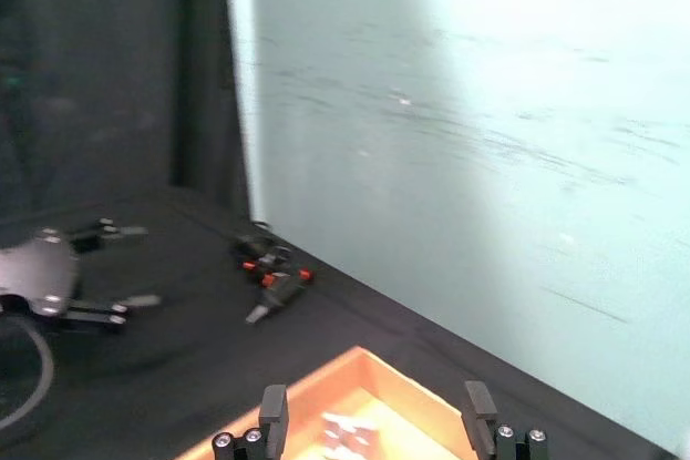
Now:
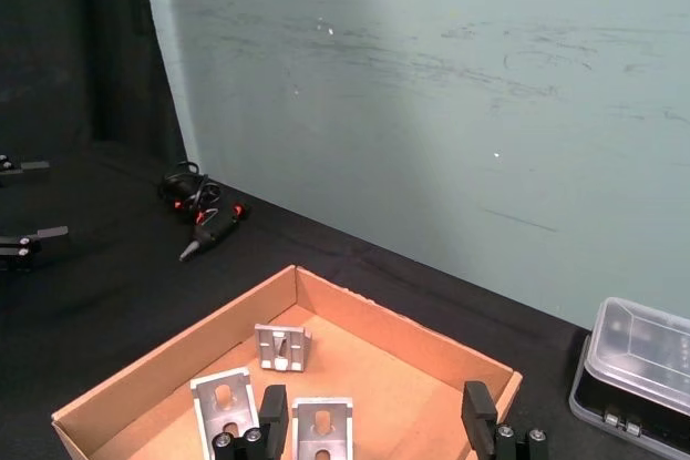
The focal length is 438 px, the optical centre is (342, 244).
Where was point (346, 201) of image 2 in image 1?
[403, 263]
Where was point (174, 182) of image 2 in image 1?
[246, 242]
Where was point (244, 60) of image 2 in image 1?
[316, 119]
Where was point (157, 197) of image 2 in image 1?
[228, 253]
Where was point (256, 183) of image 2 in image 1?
[314, 234]
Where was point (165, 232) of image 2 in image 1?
[234, 291]
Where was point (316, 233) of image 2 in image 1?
[379, 306]
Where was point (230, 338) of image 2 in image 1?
[296, 420]
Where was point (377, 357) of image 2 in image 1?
[441, 458]
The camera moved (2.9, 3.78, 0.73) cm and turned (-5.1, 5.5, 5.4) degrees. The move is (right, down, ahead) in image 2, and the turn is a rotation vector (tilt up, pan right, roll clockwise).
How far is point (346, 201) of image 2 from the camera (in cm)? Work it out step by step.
Same point in image 1: (403, 263)
Lens distortion: small
Corrected for the turn = (403, 263) rotated by (5.1, -5.5, -5.4) degrees = (360, 220)
Parallax in y = 220 - 201 = 19 px
Pixels from centre = 220 - 244 = -24 px
Depth = (focal length × move down - pixels from centre × move ahead) / parallax = (438 × 3.78 - (-24) × 0.73) / 19 = (1655.64 - (-17.52)) / 19 = 1673.16 / 19 = 88.1 cm
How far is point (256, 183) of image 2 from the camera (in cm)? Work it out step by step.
Same point in image 1: (314, 234)
Lens distortion: small
Corrected for the turn = (314, 234) rotated by (5.1, -5.5, -5.4) degrees = (268, 199)
Parallax in y = 199 - 183 = 16 px
Pixels from centre = 199 - 244 = -45 px
Depth = (focal length × move down - pixels from centre × move ahead) / parallax = (438 × 3.78 - (-45) × 0.73) / 16 = (1655.64 - (-32.85)) / 16 = 1688.49 / 16 = 105.5 cm
